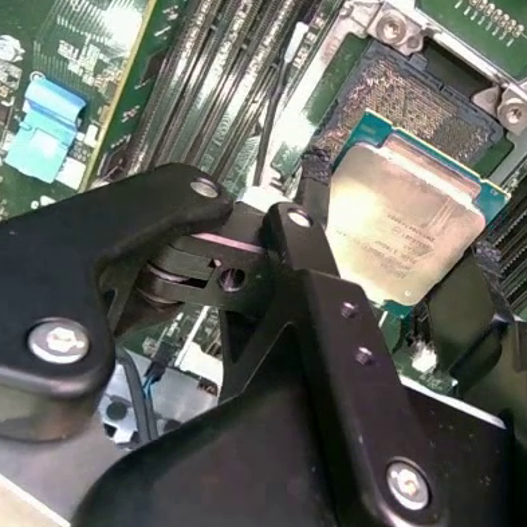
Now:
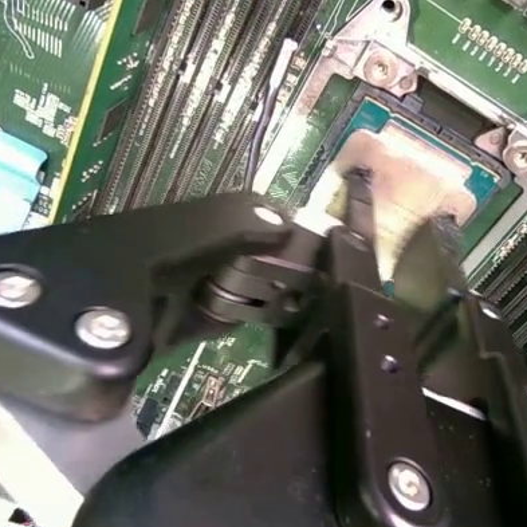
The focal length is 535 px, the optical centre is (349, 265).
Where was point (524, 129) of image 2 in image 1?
[517, 88]
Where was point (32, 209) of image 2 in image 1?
[68, 154]
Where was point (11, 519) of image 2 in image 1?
hidden
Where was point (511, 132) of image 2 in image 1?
[505, 90]
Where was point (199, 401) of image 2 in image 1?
[210, 346]
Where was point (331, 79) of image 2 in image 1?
[347, 38]
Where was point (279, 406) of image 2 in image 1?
on the gripper
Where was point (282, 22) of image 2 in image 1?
out of view
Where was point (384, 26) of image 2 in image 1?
out of view
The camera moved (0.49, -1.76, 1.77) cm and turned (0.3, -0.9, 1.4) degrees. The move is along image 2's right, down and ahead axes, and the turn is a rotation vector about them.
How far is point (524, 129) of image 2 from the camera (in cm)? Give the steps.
Match in image 1: (517, 88)
Lens distortion: small
Without the rotation = (517, 88) rotated by (-0.3, 0.9, -1.4) degrees = (522, 86)
Parallax in y = 86 − 129 = -43 px
Pixels from centre = 86 − 265 = -179 px
Depth = (focal length × move down − pixels from centre × move ahead) / parallax = (535 × (-1.76) − (-179) × 1.77) / (-43) = (-941.6 − (-316.83)) / (-43) = -624.77 / (-43) = 14.5 cm
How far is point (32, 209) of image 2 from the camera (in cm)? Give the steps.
Match in image 1: (68, 154)
Lens distortion: small
Without the rotation = (68, 154) rotated by (-0.3, 0.9, -1.4) degrees = (76, 165)
Parallax in x = 76 − 32 = 44 px
Pixels from centre = 76 − 349 = -273 px
Depth = (focal length × move right − pixels from centre × move ahead) / parallax = (535 × 0.49 − (-273) × 1.77) / 44 = (262.15 − (-483.21)) / 44 = 745.36 / 44 = 16.9 cm
